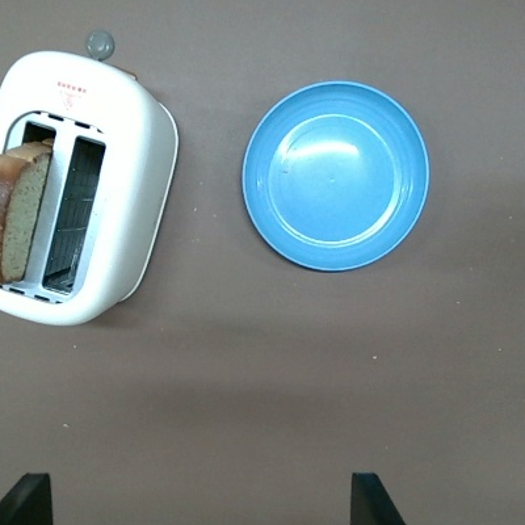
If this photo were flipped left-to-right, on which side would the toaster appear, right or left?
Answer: right
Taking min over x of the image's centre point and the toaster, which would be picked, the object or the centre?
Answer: the object
